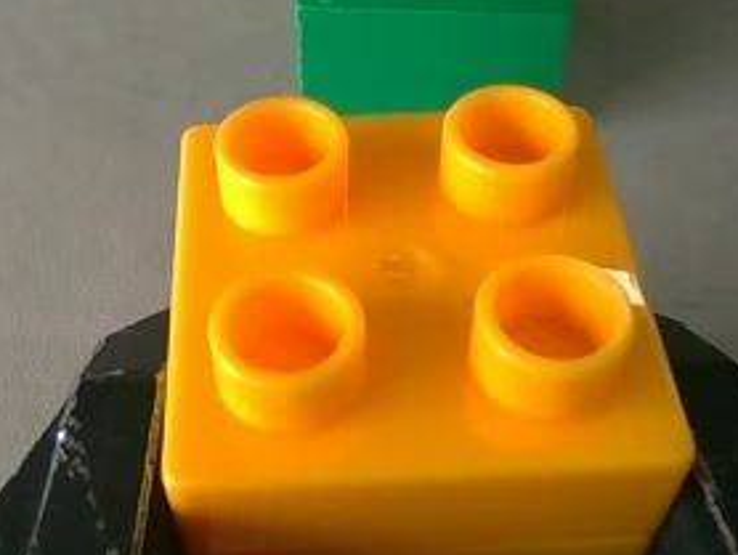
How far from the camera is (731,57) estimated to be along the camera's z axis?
145mm

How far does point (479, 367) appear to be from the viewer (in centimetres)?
6.7

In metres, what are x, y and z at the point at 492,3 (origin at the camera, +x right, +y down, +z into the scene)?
(0.014, -0.033, 0.126)

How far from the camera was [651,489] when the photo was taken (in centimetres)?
6.7

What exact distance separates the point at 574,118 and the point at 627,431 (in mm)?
28

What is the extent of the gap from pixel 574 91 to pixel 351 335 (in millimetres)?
87

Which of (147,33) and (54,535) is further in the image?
(147,33)

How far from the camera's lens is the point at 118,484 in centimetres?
6.4

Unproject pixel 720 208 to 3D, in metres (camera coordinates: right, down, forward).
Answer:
(0.041, -0.008, 0.127)

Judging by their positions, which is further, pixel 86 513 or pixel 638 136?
pixel 638 136

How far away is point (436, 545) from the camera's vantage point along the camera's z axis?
0.069 m

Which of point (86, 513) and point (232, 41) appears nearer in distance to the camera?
point (86, 513)

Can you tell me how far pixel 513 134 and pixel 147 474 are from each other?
37 millimetres

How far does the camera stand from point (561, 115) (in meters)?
0.078

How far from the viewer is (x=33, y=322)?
0.380 feet

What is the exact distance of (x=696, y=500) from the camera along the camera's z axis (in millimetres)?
66

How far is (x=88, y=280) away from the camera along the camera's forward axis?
4.72 inches

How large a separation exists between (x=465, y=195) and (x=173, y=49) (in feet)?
0.274

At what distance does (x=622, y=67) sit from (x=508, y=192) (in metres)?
0.076

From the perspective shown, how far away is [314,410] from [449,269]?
0.053 feet

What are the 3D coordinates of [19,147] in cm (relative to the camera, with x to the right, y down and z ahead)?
(-4.6, -1.7, 13.5)
